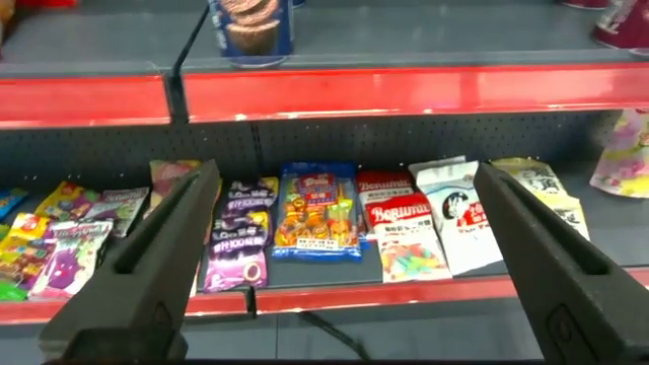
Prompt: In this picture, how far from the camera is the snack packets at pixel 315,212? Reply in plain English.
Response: The distance between the camera and the snack packets at pixel 315,212 comes out to 66 cm.

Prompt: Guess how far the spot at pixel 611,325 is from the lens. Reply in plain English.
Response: The depth of the spot at pixel 611,325 is 7 cm.

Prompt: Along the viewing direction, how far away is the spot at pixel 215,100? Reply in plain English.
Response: Seen from the camera, the spot at pixel 215,100 lies at a depth of 29 cm.

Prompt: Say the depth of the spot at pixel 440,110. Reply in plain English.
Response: The scene depth at the spot at pixel 440,110 is 30 cm.

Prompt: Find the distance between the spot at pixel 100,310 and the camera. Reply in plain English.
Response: The camera is separated from the spot at pixel 100,310 by 7 cm.

